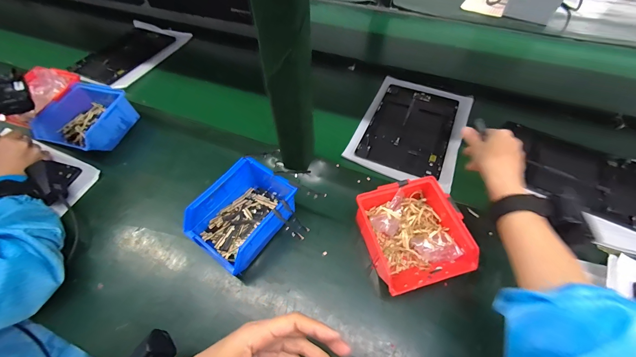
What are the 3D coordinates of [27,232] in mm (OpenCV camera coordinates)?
(-376, 70, 346)

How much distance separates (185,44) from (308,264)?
711mm

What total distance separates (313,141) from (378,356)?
315 mm

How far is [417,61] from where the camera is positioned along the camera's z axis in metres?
1.003

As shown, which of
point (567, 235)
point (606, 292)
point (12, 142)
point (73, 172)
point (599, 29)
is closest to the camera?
point (606, 292)

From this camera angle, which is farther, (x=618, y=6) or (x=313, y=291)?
(x=618, y=6)

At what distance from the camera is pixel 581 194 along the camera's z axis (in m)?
0.449

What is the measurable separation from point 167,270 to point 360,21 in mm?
917

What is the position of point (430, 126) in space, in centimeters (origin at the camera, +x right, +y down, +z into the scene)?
(22.7, -10.5, 54.0)

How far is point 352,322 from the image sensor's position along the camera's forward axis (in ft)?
1.131

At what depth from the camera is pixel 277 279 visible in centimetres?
37.7

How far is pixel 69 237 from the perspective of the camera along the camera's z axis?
40.8cm

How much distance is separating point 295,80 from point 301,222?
0.211 metres

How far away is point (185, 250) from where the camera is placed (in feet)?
1.324

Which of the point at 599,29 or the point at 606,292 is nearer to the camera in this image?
the point at 606,292

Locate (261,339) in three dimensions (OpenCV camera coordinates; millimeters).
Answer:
(-51, 144, 240)

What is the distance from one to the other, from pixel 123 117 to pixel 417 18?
2.950 feet

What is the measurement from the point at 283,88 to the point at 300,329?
272 millimetres

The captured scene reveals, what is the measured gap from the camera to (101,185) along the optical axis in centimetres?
47.9

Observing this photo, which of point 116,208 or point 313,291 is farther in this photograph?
point 116,208

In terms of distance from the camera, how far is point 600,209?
0.437 metres

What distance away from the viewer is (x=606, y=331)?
19.5 cm

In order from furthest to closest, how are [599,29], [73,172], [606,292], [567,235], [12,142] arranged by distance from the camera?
1. [599,29]
2. [73,172]
3. [12,142]
4. [567,235]
5. [606,292]
